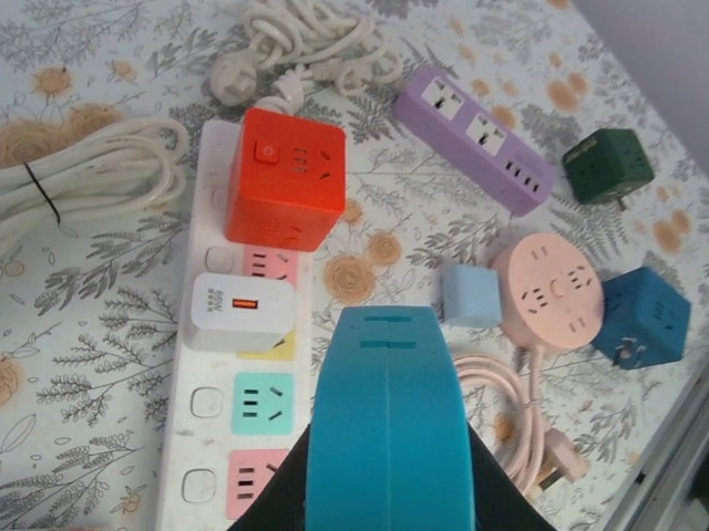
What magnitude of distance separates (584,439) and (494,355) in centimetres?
10.4

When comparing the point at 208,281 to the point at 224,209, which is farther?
the point at 224,209

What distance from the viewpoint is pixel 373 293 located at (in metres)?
0.36

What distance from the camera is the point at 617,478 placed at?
38.1 centimetres

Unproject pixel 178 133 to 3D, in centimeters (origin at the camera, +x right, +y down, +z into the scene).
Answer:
(-11.5, -8.7, 32.0)

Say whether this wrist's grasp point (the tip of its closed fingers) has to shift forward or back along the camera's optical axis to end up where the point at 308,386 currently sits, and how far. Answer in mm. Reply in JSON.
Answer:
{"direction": "forward", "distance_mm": 195}

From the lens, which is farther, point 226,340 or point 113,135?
point 113,135

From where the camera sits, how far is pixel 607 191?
0.45 metres

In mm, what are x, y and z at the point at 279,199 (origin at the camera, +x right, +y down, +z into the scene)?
(-39, -35, 257)

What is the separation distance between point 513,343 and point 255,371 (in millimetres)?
218

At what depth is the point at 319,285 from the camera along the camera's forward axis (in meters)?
0.35

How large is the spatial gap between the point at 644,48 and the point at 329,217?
0.59 metres

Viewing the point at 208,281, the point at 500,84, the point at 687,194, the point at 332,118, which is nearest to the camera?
the point at 208,281

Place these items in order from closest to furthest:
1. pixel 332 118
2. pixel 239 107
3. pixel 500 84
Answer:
pixel 239 107 < pixel 332 118 < pixel 500 84

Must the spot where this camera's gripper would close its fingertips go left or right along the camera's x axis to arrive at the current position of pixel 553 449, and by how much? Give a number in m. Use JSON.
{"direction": "right", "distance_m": 0.137}

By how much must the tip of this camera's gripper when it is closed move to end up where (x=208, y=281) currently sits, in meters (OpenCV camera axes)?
(-0.077, -0.026, 0.143)

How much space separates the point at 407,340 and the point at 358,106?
1.239 ft

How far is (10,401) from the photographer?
0.26m

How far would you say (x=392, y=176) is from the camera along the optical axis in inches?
15.91

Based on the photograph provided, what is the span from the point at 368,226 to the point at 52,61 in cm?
24.7

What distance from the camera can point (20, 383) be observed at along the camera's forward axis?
265 mm

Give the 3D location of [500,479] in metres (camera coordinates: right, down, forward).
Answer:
(0.020, 0.029, 0.063)

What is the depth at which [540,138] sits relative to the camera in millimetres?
491

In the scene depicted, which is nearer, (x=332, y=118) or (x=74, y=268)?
(x=74, y=268)

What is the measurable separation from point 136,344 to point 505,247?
0.30 m

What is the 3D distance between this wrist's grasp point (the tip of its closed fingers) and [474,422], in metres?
0.28

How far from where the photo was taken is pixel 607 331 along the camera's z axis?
15.49 inches
